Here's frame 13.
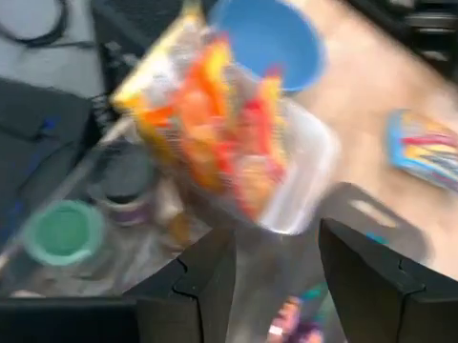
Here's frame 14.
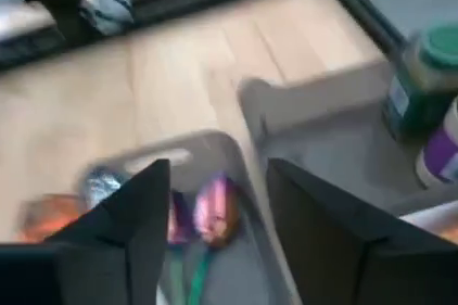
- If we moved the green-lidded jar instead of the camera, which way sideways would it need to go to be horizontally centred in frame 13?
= right
